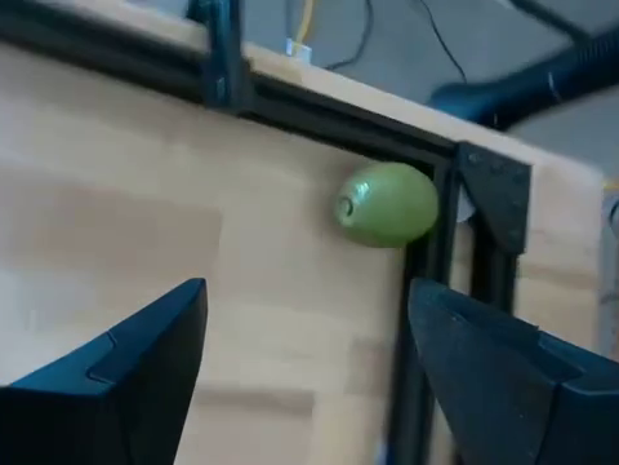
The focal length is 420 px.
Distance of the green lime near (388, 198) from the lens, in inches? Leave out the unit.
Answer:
8.8
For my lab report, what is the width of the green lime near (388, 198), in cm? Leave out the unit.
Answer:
6.0
